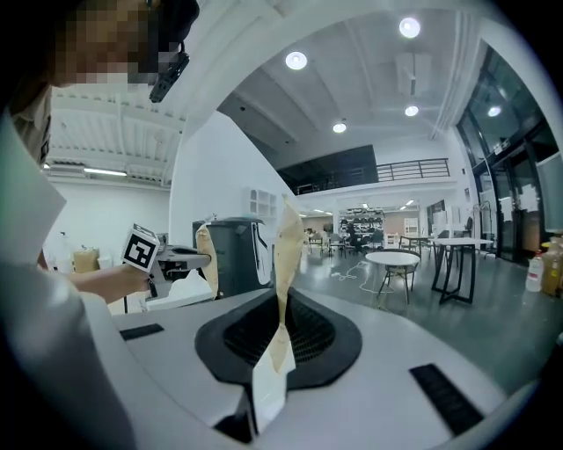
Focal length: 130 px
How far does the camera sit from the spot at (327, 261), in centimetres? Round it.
Estimated at 367 centimetres.
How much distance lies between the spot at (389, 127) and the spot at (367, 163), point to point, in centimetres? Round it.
204 centimetres
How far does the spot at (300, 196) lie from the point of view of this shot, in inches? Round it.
Roughly 275 inches from the viewpoint.
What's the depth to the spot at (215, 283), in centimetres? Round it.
Looks like 31 centimetres.
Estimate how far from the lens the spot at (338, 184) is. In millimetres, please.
Estimated at 6463 millimetres.
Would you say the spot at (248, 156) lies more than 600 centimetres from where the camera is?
no
